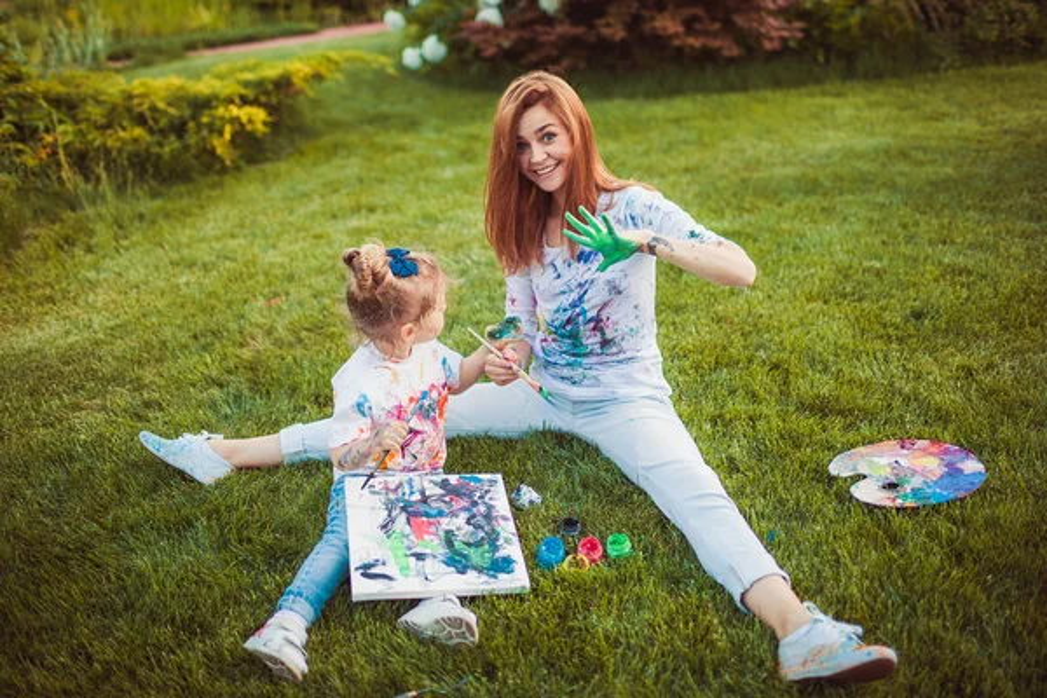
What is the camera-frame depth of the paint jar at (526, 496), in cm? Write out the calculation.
Edges: (517, 486), (538, 505)
Physical span parallel to the image plane ≈ 8.2 cm
Span in the image = √((538 − 517)² + (505 − 486)²) = 28 px
Focal length ≈ 860 px
Depth = focal length × physical span ÷ span in the image = 860 × 8.2 ÷ 28 = 251.9 cm
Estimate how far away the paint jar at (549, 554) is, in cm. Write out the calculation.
Edges: (550, 535), (550, 570)
Physical span parallel to the image plane ≈ 8.9 cm
Span in the image = 570 − 535 = 35 px
Depth = focal length × physical span ÷ span in the image = 860 × 8.9 ÷ 35 = 218.7 cm
